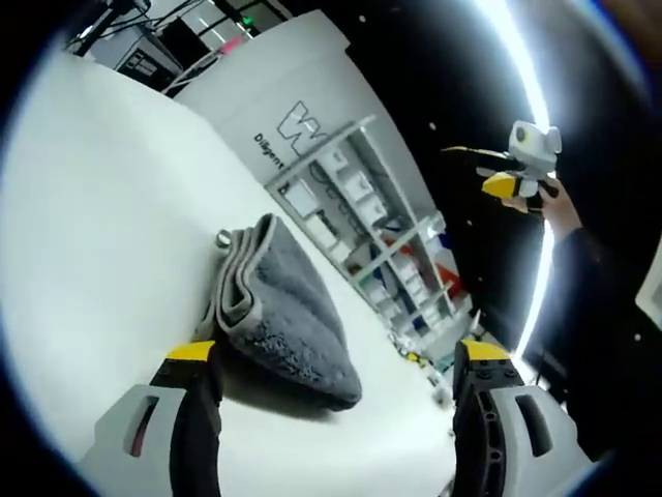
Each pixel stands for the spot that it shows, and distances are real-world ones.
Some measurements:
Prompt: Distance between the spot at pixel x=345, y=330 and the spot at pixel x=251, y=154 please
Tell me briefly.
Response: Best guess: 2.51 m.

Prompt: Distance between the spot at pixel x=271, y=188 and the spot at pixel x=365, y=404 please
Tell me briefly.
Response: Best guess: 2.17 m.

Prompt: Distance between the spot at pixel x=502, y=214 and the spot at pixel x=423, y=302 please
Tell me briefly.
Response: Best guess: 2.06 m.

